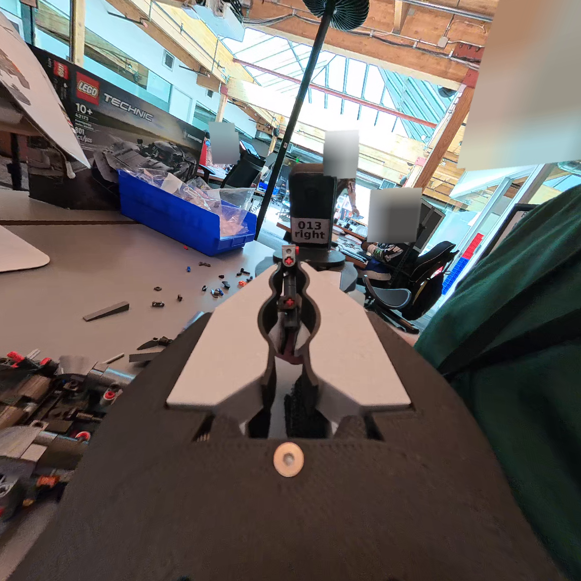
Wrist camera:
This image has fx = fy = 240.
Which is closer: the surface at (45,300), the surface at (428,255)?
surface at (45,300)
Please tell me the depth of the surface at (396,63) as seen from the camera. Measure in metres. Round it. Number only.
3.4
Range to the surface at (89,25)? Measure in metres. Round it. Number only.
4.9
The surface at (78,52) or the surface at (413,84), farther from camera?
surface at (78,52)
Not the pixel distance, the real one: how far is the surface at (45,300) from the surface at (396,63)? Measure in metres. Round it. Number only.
4.7
